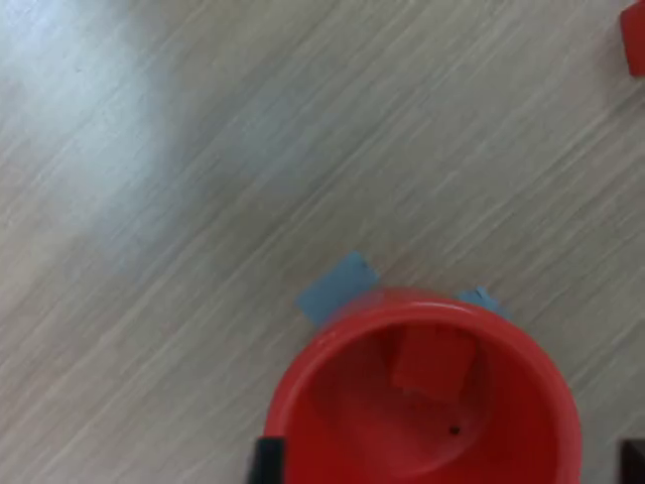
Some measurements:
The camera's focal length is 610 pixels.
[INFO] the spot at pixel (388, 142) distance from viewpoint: 24.9cm
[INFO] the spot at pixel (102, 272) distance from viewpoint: 25.7cm
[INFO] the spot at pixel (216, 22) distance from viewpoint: 24.5cm
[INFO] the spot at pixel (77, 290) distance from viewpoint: 25.8cm
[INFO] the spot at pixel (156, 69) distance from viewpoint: 24.8cm
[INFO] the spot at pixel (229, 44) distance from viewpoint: 24.6cm
